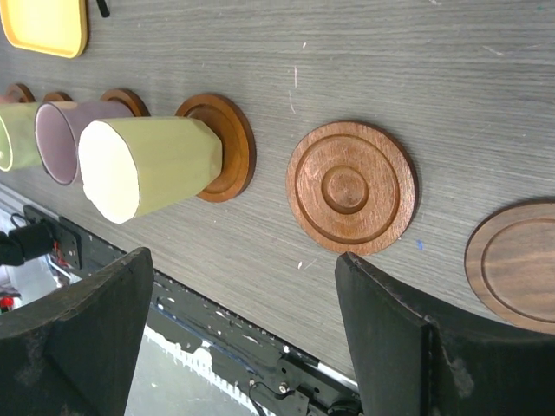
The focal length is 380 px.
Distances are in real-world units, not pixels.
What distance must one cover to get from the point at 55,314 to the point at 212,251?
0.355 meters

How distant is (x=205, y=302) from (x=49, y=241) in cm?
37.3

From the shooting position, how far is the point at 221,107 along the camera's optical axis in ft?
1.150

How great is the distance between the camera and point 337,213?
31.4 cm

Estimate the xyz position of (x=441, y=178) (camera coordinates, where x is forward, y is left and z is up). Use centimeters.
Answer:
(27.0, -11.4, 2.1)

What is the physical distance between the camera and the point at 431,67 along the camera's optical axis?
0.255m

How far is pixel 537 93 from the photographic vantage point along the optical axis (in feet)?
0.749

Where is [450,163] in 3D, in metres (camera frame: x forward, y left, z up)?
(0.264, -0.118, 0.030)

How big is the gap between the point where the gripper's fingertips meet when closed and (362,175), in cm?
17.1

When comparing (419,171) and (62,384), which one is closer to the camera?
(62,384)

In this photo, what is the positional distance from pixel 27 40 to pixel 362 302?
64.3 cm

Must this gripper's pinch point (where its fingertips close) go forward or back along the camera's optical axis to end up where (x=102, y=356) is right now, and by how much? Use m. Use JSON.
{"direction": "back", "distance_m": 0.053}

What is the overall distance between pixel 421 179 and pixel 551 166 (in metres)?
0.074

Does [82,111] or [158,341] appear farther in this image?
[158,341]

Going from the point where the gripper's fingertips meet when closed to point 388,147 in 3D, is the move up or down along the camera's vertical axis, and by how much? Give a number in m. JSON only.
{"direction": "up", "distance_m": 0.063}

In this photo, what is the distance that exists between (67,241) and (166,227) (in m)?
0.278

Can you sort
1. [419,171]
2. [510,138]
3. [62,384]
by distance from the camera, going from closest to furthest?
[62,384] → [510,138] → [419,171]

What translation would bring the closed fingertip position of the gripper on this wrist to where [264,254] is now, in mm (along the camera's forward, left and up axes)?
(236, 0, -28)

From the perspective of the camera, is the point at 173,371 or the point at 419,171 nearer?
the point at 419,171

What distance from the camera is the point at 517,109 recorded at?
236mm

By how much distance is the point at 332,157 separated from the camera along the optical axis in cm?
30.2

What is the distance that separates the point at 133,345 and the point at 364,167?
0.217 meters

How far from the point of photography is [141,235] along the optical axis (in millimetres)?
505

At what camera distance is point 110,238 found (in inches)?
22.01

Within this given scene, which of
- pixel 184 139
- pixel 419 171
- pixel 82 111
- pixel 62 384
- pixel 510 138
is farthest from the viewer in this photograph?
pixel 82 111

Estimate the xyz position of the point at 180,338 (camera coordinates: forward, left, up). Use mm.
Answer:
(514, 136, -183)

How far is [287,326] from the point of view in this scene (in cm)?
39.5
